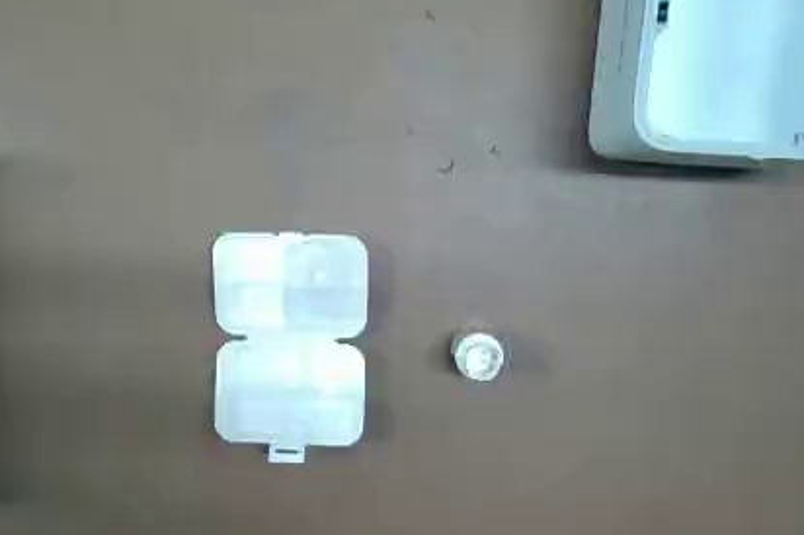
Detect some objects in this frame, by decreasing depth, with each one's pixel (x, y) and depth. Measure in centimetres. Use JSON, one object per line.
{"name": "white plastic box", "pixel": [289, 385], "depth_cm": 56.1}
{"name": "small white bottle", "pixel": [479, 356], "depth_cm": 52.3}

